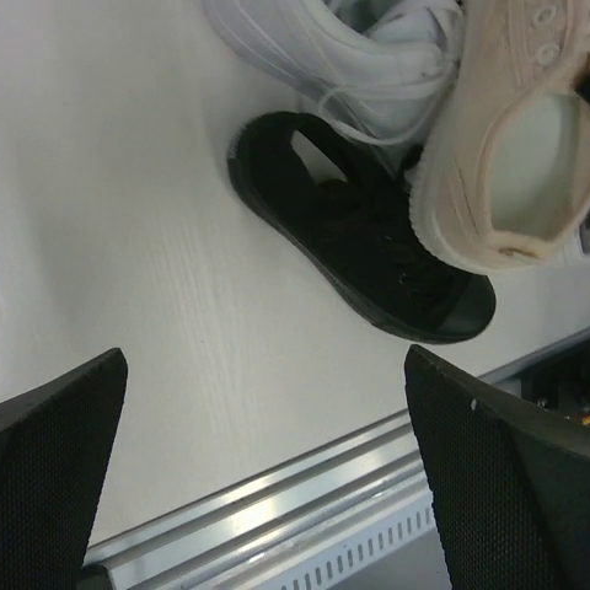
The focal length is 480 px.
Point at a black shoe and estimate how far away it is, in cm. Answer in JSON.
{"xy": [350, 228], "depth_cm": 29.3}
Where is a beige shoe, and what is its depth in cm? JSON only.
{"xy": [520, 156], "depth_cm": 23.3}
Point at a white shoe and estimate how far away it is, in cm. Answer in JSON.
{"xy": [373, 60], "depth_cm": 24.6}
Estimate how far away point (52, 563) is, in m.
0.098
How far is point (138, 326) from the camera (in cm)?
30.4
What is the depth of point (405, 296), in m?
0.346
